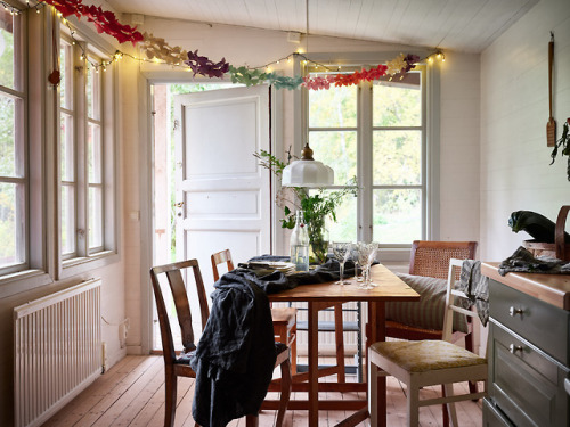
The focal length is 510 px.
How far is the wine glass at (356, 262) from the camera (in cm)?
247.9
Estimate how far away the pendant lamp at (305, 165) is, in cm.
273.2
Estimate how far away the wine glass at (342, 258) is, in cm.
244.3
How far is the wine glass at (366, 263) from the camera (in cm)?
235.5
